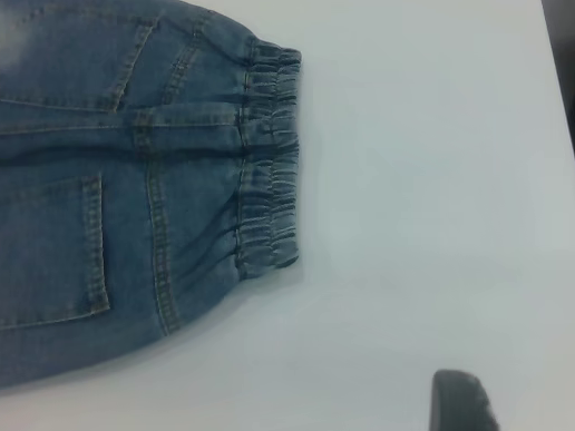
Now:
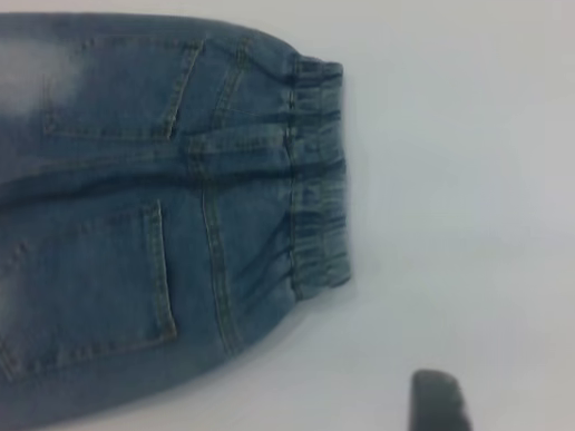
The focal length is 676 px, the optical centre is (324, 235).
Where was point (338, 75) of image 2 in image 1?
[296, 61]
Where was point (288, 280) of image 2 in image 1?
[232, 258]
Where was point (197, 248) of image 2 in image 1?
[138, 223]
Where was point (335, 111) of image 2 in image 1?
[291, 97]
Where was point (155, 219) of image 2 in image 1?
[94, 192]
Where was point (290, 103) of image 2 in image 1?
[245, 85]
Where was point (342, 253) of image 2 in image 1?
[290, 234]
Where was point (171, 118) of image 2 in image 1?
[119, 91]
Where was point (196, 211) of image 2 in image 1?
[140, 185]
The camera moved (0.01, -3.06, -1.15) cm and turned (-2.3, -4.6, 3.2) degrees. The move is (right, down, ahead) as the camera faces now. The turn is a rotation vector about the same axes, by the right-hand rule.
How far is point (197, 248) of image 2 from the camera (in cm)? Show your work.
Match in image 1: (138, 223)
Lens distortion: small
With the camera's turn undone = (138, 223) rotated by (2.3, 4.6, -3.2) degrees = (194, 205)
Shift in y = 205 - 248 = -43 px
Pixels from centre = 205 - 235 = -30 px
Depth = (focal length * move down - pixels from centre * move ahead) / shift = (676 * (-3.06) - (-30) * (-1.15)) / (-43) = (-2068.56 - 34.5) / (-43) = -2103.06 / (-43) = 48.9 cm
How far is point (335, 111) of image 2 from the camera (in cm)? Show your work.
Match in image 1: (291, 97)
Lens distortion: small
With the camera's turn undone = (291, 97) rotated by (2.3, 4.6, -3.2) degrees = (337, 69)
Shift in y = 69 - 111 = -42 px
Pixels from centre = 69 - 235 = -166 px
Depth = (focal length * move down - pixels from centre * move ahead) / shift = (676 * (-3.06) - (-166) * (-1.15)) / (-42) = (-2068.56 - 190.9) / (-42) = -2259.46 / (-42) = 53.8 cm
